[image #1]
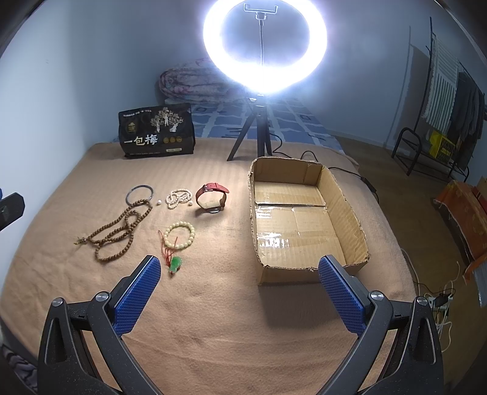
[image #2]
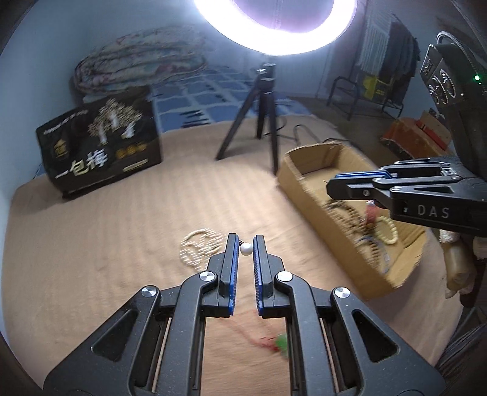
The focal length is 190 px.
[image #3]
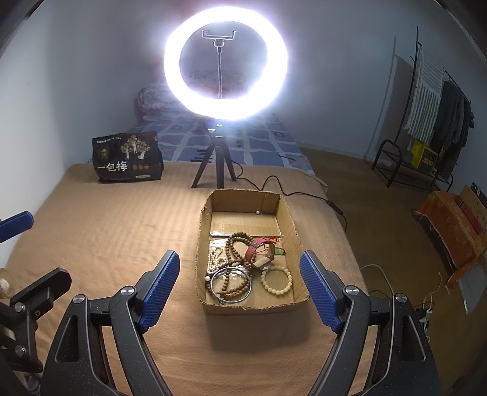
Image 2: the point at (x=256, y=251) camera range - 10.2 cm.
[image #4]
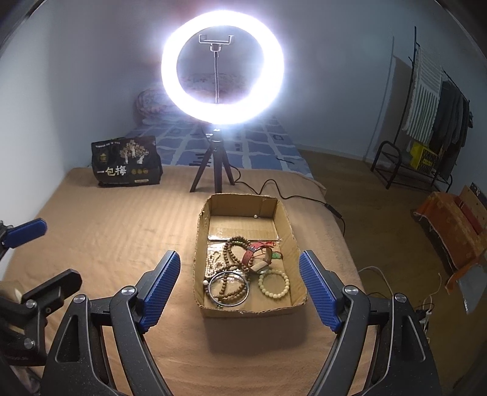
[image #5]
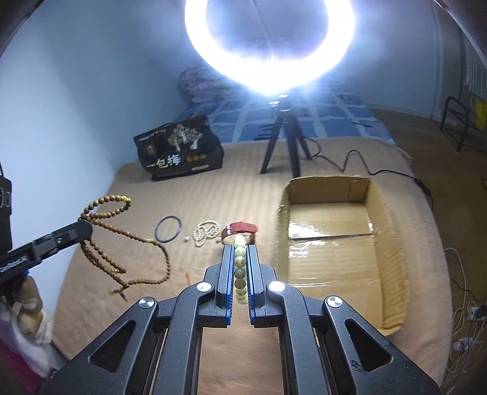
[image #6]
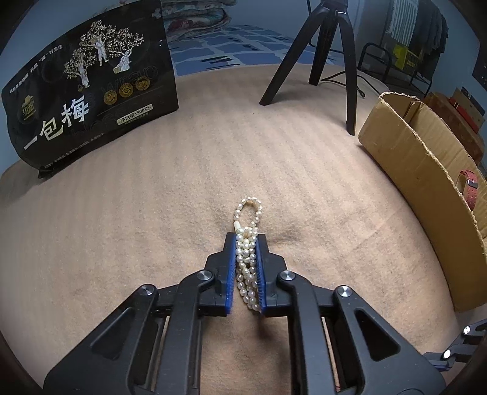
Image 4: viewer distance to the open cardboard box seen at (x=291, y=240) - 34.8 cm.
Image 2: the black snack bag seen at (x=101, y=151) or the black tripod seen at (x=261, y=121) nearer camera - The black snack bag.
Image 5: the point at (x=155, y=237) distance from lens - 39.2 cm.
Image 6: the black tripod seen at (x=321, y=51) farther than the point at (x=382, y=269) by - 9.4 cm.
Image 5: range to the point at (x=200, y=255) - 33.7 cm.
